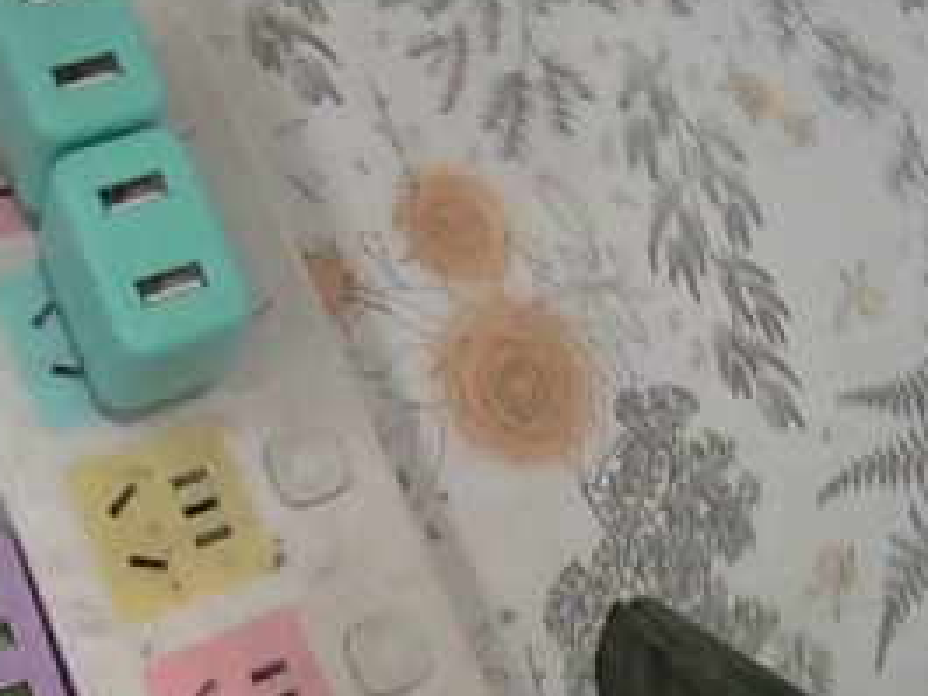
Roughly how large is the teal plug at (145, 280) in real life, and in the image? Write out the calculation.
Physical span: about 4.7 cm
Endpoints: (95, 147), (188, 392)
Apparent span = sqrt((188 - 95)^2 + (392 - 147)^2) = 262 px
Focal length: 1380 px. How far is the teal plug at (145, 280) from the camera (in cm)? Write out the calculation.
Depth = focal length * physical span / apparent span = 1380 * 4.7 / 262 = 24.8 cm
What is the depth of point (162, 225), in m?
0.242
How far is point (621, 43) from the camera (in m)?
0.366
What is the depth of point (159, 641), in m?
0.270
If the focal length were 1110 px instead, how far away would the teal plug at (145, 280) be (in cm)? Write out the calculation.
Depth = focal length * physical span / apparent span = 1110 * 4.7 / 262 = 19.9 cm
